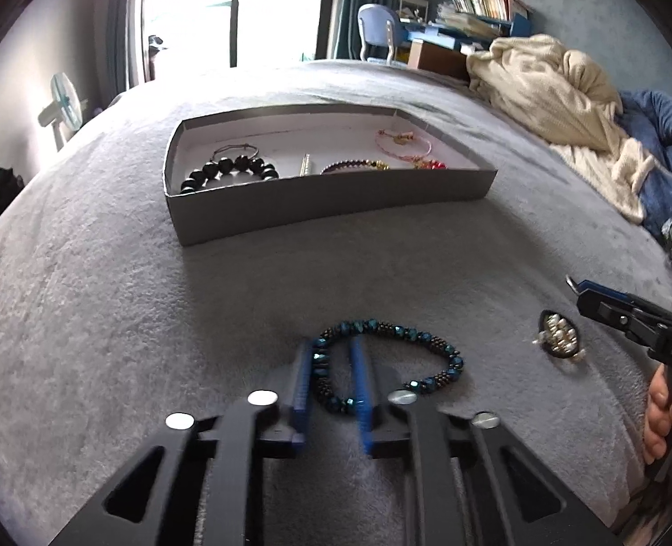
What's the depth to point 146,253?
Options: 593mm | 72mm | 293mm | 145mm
145mm
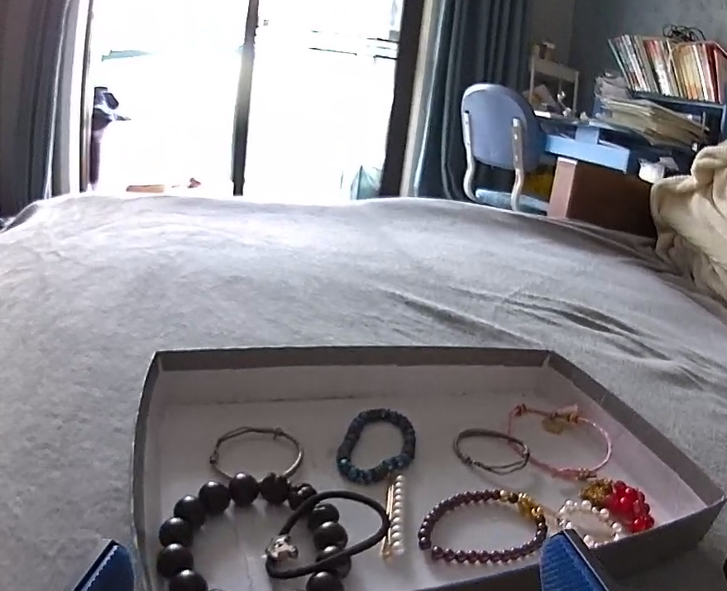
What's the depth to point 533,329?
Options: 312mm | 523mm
523mm
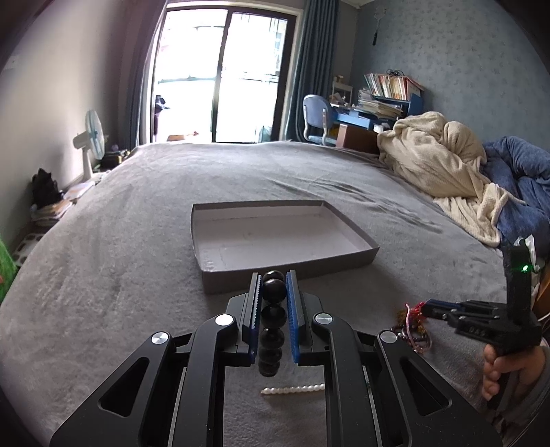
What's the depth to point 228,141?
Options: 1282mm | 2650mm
2650mm
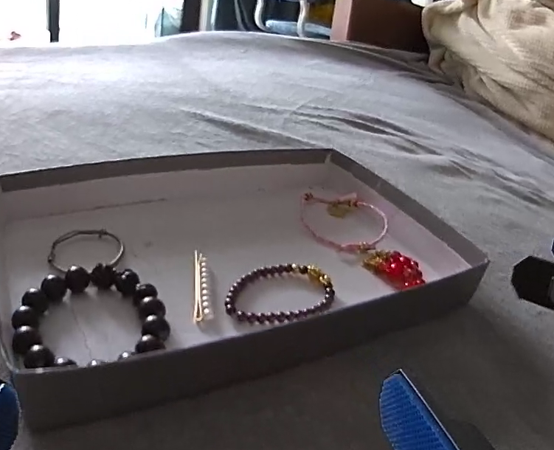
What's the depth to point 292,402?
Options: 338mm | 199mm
199mm
